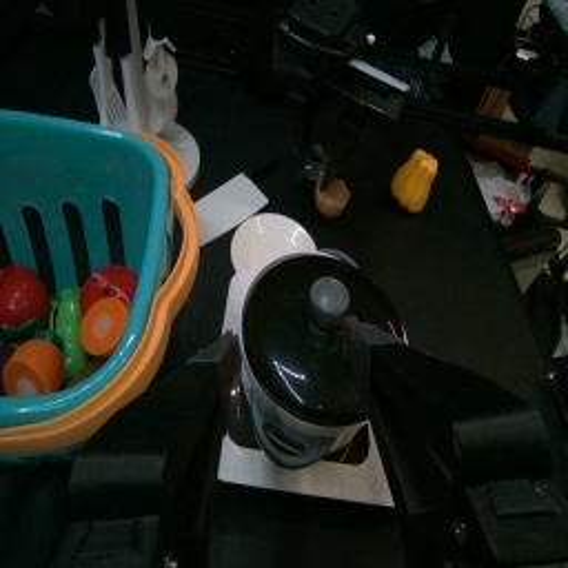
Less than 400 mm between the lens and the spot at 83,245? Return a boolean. True
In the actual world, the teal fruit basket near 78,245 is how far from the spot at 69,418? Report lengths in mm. ~189 mm
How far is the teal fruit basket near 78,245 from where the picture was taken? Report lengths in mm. 300 mm.
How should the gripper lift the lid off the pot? Grip the round knob on top and lift it straight up.
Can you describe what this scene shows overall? Two black gripper fingers are on either side of a lidded toy pot on a dark table. A basket of toy produce is on the left, with a rack of white utensils behind it. A yellow object and a small brown ladle-like item lie farther back on the table.
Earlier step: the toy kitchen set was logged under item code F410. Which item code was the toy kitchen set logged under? F410
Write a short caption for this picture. Robot gripper reaching around a toy pot
